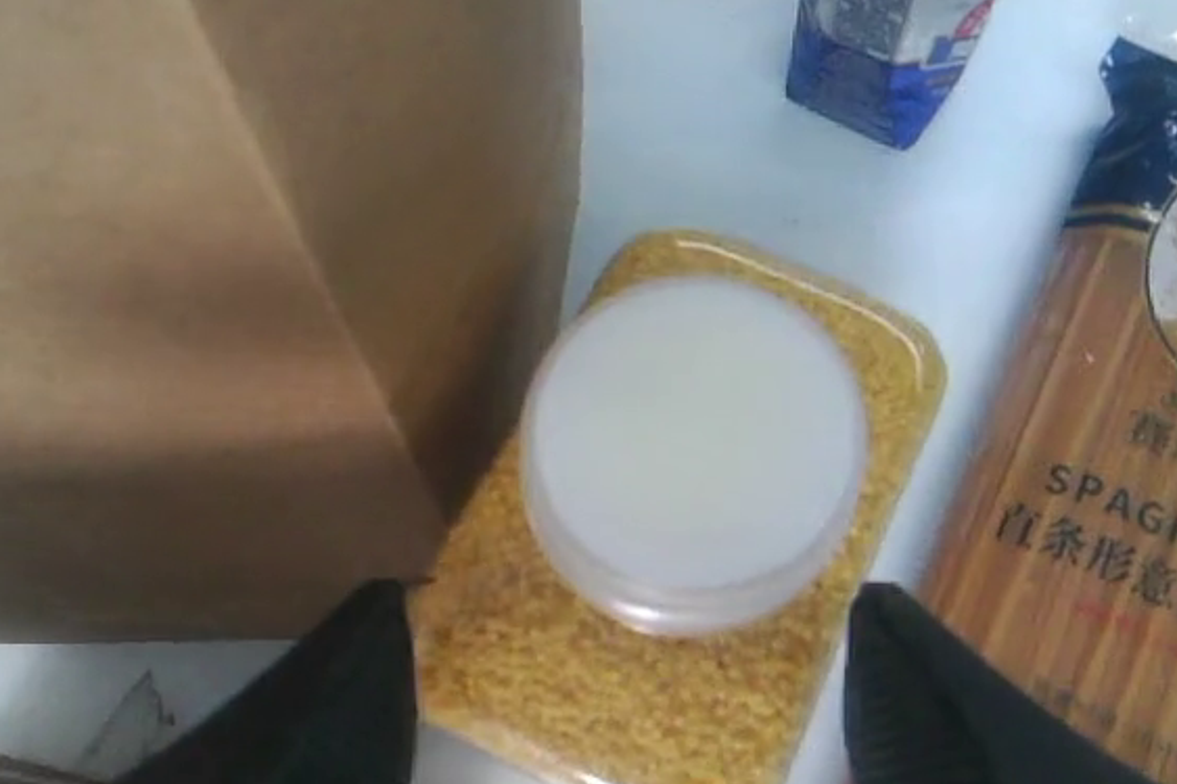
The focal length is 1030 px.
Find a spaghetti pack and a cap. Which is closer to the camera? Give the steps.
Spaghetti pack: at (1146, 513), depth ≈ 23.7 cm
Cap: at (697, 450), depth ≈ 11.7 cm
Comparison: 11.7 < 23.7
Answer: cap
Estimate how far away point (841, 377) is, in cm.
12.2
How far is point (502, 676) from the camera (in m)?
0.128
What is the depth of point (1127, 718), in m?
0.221
